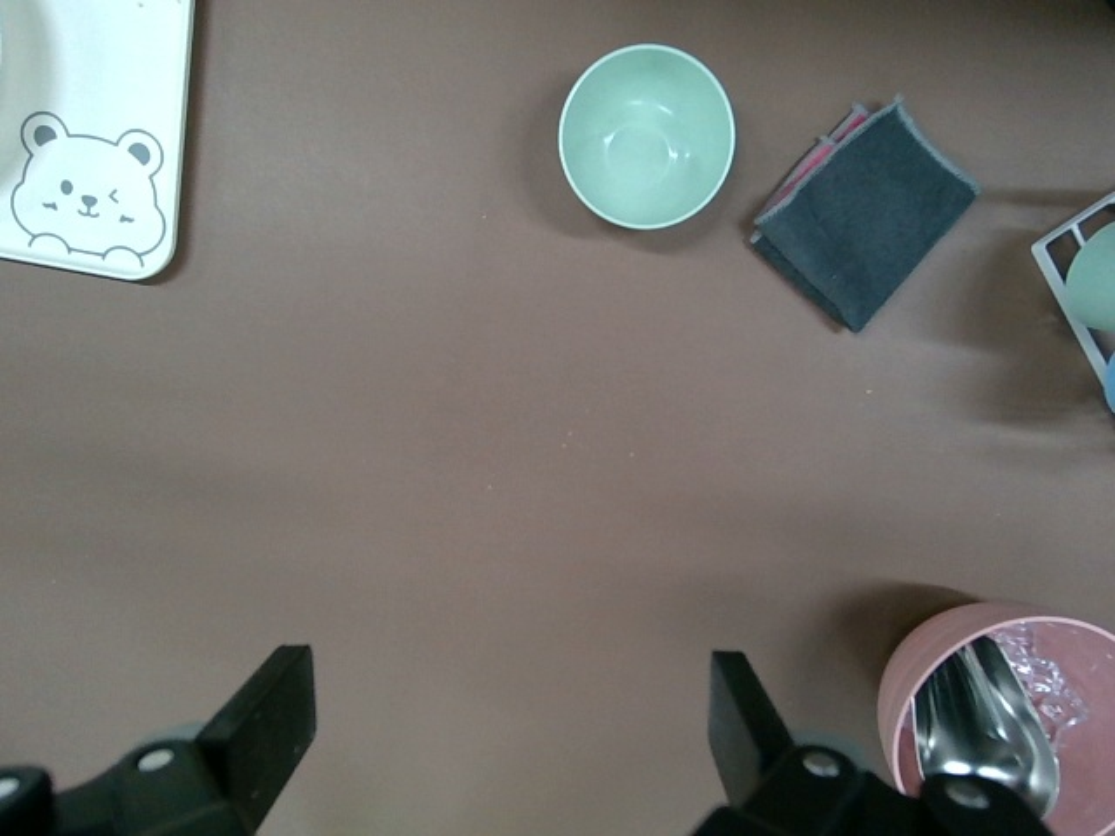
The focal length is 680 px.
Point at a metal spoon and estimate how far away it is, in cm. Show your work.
Pixel: (978, 727)
Endpoints: (927, 774), (1035, 713)
Apparent span = √((1035 − 927)² + (774 − 713)²) = 124 px
Physical span ≈ 9.2 cm
Depth = focal length × physical span ÷ apparent span = 680 × 9.2 ÷ 124 = 50.5 cm
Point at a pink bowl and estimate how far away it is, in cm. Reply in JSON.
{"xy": [1077, 645], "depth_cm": 51.7}
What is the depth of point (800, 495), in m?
0.554
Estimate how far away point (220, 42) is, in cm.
49.5
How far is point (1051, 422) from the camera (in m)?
0.545
